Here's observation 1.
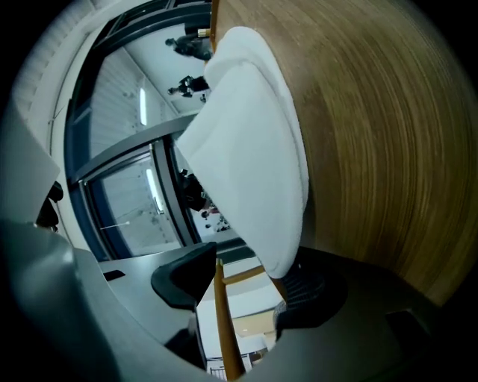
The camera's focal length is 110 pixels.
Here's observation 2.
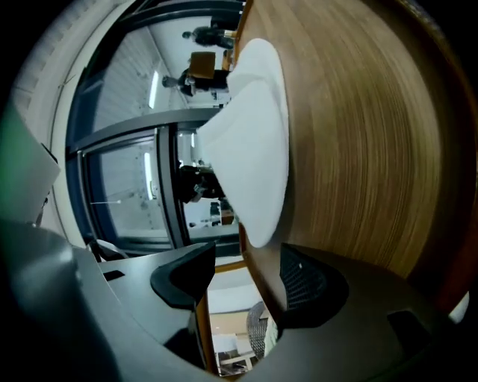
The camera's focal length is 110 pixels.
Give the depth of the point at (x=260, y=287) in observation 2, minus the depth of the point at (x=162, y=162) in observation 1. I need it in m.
-0.372 meters.
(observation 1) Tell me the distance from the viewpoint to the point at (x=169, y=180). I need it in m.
About 0.583 meters.
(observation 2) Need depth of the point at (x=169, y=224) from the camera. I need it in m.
About 0.636 meters.
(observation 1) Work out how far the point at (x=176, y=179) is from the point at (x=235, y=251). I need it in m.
About 0.656 meters.
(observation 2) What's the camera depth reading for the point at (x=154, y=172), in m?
About 0.562 meters.
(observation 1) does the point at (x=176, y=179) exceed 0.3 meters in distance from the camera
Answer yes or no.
Yes.
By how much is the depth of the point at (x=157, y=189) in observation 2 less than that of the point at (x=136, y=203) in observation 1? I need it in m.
0.092 meters.
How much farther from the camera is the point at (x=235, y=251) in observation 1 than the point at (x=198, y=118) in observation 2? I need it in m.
0.249 meters.
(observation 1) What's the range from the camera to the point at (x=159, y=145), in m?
About 0.539 meters.
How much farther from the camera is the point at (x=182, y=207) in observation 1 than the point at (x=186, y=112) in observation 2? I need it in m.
0.142 meters.
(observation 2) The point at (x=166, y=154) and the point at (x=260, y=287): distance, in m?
About 0.727 meters.
